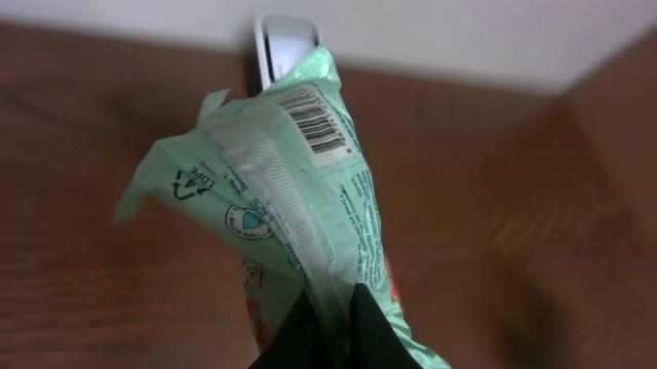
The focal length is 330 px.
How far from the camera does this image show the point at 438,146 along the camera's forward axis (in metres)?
0.606

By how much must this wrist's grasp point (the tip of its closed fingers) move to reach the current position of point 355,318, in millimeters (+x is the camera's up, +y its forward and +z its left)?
(4, -22, -6)

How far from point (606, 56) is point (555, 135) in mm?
197

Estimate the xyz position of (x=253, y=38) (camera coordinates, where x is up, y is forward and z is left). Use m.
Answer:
(0.204, 0.460, 0.108)

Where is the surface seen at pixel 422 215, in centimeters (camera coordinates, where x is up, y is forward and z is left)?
(-4.7, 51.2, -14.0)

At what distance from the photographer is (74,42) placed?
38.7cm

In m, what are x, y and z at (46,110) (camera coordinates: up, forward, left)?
(0.078, 0.342, 0.295)

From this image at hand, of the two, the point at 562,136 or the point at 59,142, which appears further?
the point at 562,136

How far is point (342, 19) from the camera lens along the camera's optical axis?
46.9 cm

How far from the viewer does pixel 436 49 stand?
0.581 metres

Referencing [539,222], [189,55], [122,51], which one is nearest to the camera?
[122,51]

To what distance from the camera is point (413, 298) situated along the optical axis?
43.7 cm

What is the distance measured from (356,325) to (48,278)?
1.092 ft

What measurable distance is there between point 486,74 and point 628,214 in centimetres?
52.6

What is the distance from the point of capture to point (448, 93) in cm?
70.0

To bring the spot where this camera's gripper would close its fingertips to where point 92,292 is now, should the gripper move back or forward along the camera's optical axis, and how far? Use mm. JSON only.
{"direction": "forward", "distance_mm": 199}

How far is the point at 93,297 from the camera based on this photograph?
29.3 cm

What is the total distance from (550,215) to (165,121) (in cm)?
71.1

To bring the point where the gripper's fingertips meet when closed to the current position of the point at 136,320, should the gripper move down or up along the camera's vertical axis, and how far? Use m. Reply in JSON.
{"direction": "down", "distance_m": 0.089}

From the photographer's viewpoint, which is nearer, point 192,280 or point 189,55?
point 192,280

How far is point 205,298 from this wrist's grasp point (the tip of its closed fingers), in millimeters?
279

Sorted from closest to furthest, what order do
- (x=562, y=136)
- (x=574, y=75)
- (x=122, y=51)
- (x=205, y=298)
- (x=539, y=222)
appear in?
1. (x=205, y=298)
2. (x=122, y=51)
3. (x=539, y=222)
4. (x=574, y=75)
5. (x=562, y=136)

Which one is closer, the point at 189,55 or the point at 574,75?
the point at 189,55

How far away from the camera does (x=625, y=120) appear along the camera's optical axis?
78.9cm

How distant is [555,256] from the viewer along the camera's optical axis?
2.023ft

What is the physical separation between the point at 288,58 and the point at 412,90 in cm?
31.6

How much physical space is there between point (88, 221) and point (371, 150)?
1.222 ft
